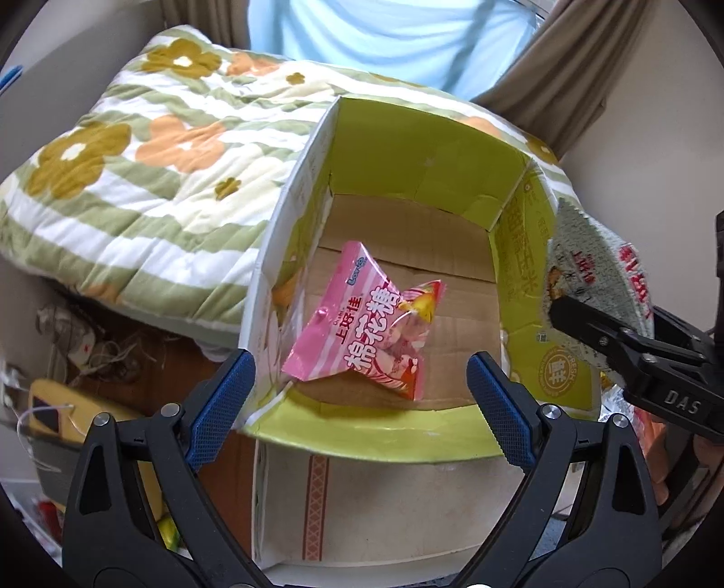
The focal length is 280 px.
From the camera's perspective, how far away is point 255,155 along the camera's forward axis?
0.591m

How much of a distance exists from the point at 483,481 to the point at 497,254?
27.7 centimetres

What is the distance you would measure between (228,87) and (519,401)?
1025 mm

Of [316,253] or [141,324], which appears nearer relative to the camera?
[316,253]

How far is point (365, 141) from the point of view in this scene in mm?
284

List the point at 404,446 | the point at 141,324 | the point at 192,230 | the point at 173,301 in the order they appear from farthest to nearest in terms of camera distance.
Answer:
1. the point at 141,324
2. the point at 192,230
3. the point at 173,301
4. the point at 404,446

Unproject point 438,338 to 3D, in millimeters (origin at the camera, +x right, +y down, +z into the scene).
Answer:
(77, 63, 268)

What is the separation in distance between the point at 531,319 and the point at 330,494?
10.14 inches

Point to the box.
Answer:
[385, 434]

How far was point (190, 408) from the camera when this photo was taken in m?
0.068

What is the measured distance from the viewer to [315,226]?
10.52 inches

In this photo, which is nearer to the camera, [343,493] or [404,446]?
[404,446]

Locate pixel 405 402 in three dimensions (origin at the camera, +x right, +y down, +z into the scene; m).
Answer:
(0.040, 0.115, 0.232)

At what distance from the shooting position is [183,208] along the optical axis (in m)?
0.482

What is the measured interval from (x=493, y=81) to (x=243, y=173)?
1.215 meters

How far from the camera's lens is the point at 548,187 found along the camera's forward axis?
255 millimetres

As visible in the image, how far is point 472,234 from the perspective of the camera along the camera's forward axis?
35.0cm

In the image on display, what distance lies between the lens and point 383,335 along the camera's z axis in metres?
0.194
